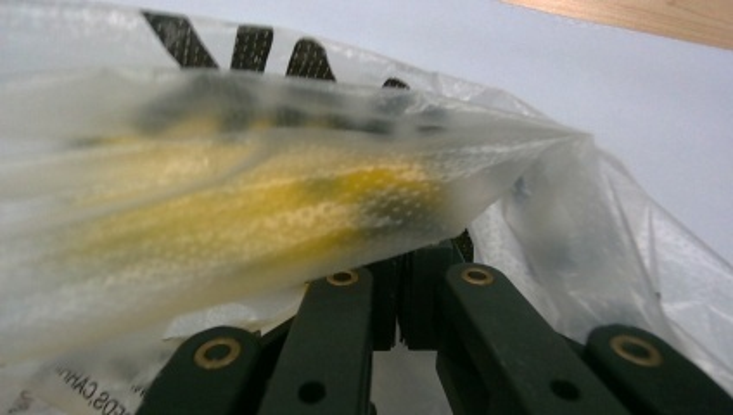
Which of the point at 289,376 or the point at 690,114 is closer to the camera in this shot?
the point at 289,376

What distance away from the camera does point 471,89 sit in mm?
125

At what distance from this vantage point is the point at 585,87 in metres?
0.13

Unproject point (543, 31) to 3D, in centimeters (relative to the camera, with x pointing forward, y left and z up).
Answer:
(14.0, -6.7, 6.6)

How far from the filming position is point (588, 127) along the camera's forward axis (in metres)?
0.12

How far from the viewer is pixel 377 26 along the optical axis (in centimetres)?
14.7

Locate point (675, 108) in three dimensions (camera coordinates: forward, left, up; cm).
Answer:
(12.4, -10.3, 3.3)

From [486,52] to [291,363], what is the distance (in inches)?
5.05

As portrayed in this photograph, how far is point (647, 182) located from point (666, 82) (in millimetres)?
40

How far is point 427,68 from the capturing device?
0.13 metres

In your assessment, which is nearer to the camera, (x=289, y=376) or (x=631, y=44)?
(x=289, y=376)

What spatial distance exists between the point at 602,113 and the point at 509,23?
0.05 meters

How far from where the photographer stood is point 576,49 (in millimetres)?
136

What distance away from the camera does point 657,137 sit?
0.395 ft

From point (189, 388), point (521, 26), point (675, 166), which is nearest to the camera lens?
point (189, 388)

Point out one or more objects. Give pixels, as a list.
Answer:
- carton (286, 203)
- bag (536, 173)

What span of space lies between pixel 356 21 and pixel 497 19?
0.05m

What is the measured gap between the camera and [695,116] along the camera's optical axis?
12.2 cm
